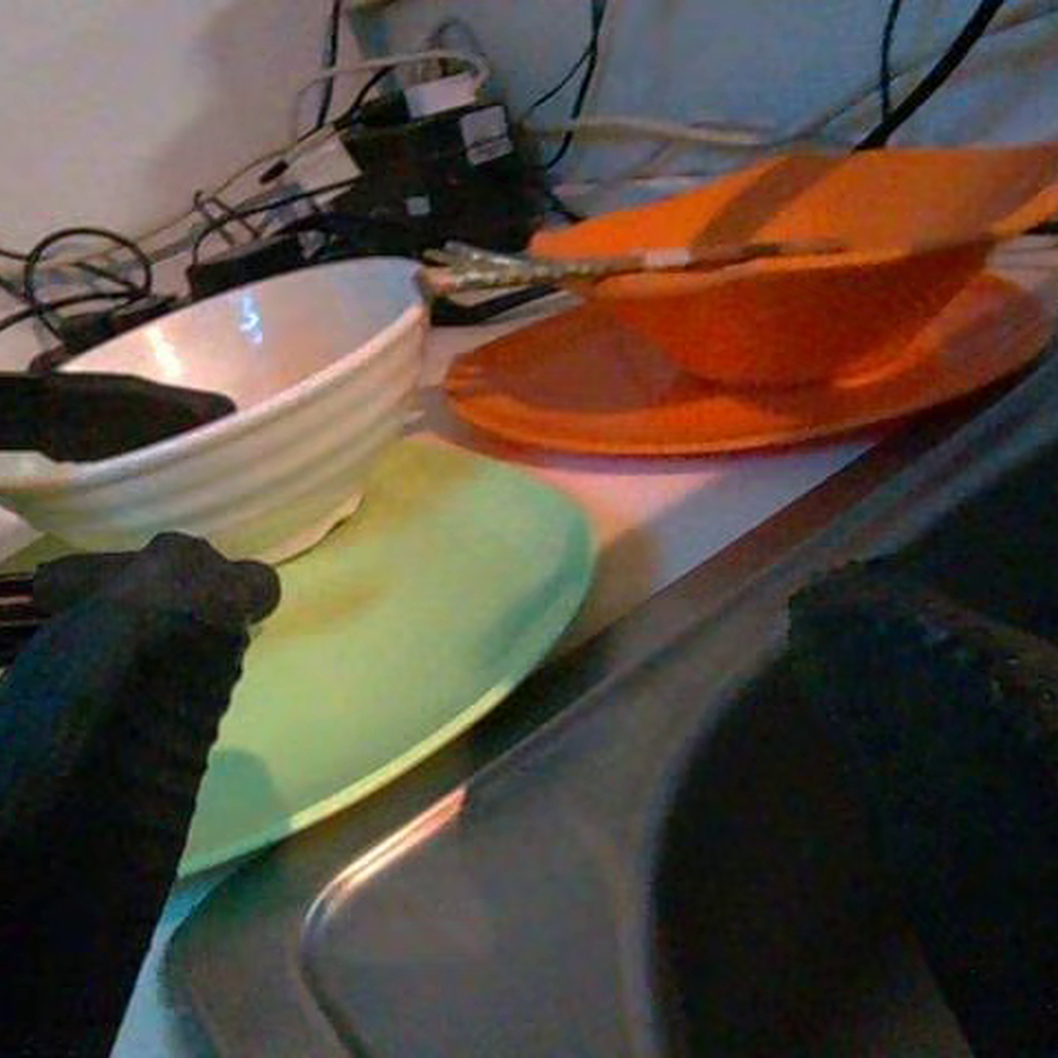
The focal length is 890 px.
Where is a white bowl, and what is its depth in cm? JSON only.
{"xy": [309, 351], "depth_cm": 33.8}
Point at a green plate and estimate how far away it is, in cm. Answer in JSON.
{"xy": [452, 583], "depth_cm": 25.2}
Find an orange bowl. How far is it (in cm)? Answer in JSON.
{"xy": [898, 258], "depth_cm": 25.4}
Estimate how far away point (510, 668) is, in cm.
20.0
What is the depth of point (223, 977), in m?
0.159
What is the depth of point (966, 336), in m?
0.310
